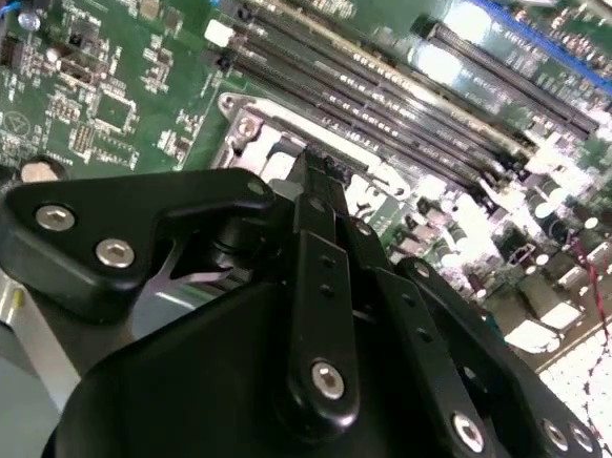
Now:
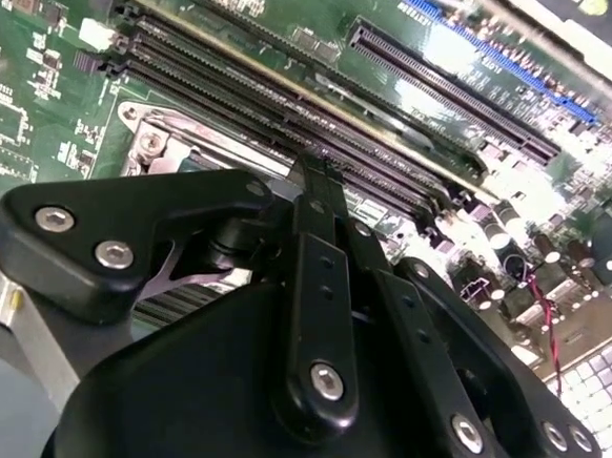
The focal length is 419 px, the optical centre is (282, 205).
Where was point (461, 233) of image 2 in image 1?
[513, 202]
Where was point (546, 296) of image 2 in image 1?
[587, 257]
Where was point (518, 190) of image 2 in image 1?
[560, 164]
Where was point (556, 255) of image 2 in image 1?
[595, 220]
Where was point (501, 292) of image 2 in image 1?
[545, 257]
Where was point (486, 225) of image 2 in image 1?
[531, 196]
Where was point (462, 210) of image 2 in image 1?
[514, 181]
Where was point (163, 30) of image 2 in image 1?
[267, 30]
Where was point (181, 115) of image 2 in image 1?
[273, 103]
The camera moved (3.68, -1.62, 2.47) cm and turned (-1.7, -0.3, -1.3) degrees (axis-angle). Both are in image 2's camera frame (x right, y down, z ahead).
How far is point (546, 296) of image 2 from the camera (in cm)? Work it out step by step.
Match in image 1: (587, 257)
Lens distortion: small
With the camera's turn undone = (587, 257) rotated by (1.7, 0.3, 1.3) degrees = (588, 252)
Disparity in y = 252 - 296 = -44 px
Pixels from centre = 252 - 205 = 47 px
Depth = (focal length * move down - pixels from centre * move ahead) / disparity = (419 * (-1.62) - 47 * 2.47) / (-44) = (-678.78 - 116.09) / (-44) = -794.87 / (-44) = 18.1 cm
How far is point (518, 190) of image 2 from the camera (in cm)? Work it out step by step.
Match in image 1: (560, 164)
Lens distortion: small
With the camera's turn undone = (560, 164) rotated by (1.7, 0.3, 1.3) degrees = (565, 158)
Disparity in x = 565 - 518 = 47 px
Pixels from centre = 565 - 282 = 283 px
Depth = (focal length * move right - pixels from centre * move ahead) / disparity = (419 * 3.68 - 283 * 2.47) / 47 = (1541.92 - 699.01) / 47 = 842.91 / 47 = 17.9 cm
